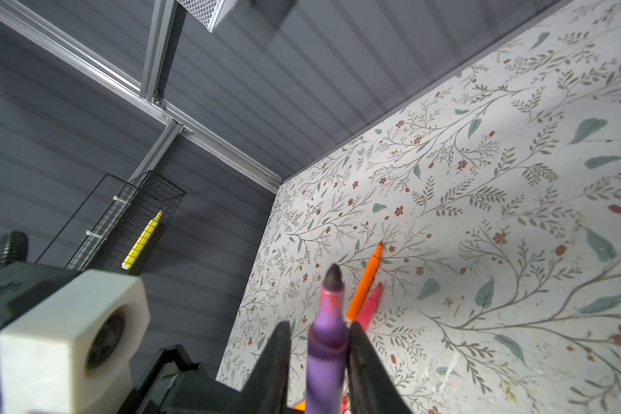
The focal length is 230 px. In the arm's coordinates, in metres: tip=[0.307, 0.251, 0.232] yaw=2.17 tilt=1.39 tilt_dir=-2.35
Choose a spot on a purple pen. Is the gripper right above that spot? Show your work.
Purple pen: pixel (327, 334)
Spot straight below the gripper: (508, 405)
Gap right in the image: about 0.018 m, ignoring height (the point only appears left of the landing spot because of the viewpoint)
Gap up in the image: about -0.007 m, ignoring height (the point only appears above the landing spot because of the viewpoint)
Image right, in the arm's axes = (cos(yaw), sin(yaw)) = (cos(2.17), sin(2.17)) = (-0.564, 0.826)
Image up, in the arm's axes = (-sin(yaw), cos(yaw)) = (-0.826, -0.564)
Move = gap right * image right + gap up * image up = 0.018 * (-0.564, 0.826) + (-0.007) * (-0.826, -0.564) = (-0.004, 0.019) m
New position = tip + move = (0.307, 0.251) + (-0.004, 0.019) = (0.303, 0.270) m
Distance to move = sqrt((-0.004)^2 + 0.019^2) = 0.019 m
Lined up (within 0.02 m)? 0.019 < 0.02, so yes
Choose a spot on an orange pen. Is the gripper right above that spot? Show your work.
Orange pen: pixel (371, 268)
Spot straight below the gripper: (508, 405)
Gap right in the image: about -0.095 m
Gap up in the image: about 0.163 m
Image right, in the arm's axes = (cos(yaw), sin(yaw)) = (cos(2.17), sin(2.17)) = (-0.564, 0.826)
Image up, in the arm's axes = (-sin(yaw), cos(yaw)) = (-0.826, -0.564)
Move = gap right * image right + gap up * image up = -0.095 * (-0.564, 0.826) + 0.163 * (-0.826, -0.564) = (-0.081, -0.170) m
New position = tip + move = (0.307, 0.251) + (-0.081, -0.170) = (0.226, 0.081) m
Distance to move = sqrt((-0.081)^2 + (-0.170)^2) = 0.188 m
Lined up (within 0.02 m)? 0.188 >= 0.02, so no
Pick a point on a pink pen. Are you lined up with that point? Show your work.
Pink pen: pixel (371, 304)
Spot straight below the gripper: (508, 405)
Gap right in the image: about -0.108 m
Gap up in the image: about 0.116 m
Image right, in the arm's axes = (cos(yaw), sin(yaw)) = (cos(2.17), sin(2.17)) = (-0.564, 0.826)
Image up, in the arm's axes = (-sin(yaw), cos(yaw)) = (-0.826, -0.564)
Move = gap right * image right + gap up * image up = -0.108 * (-0.564, 0.826) + 0.116 * (-0.826, -0.564) = (-0.035, -0.155) m
New position = tip + move = (0.307, 0.251) + (-0.035, -0.155) = (0.272, 0.096) m
Distance to move = sqrt((-0.035)^2 + (-0.155)^2) = 0.159 m
Lined up (within 0.02 m)? 0.159 >= 0.02, so no
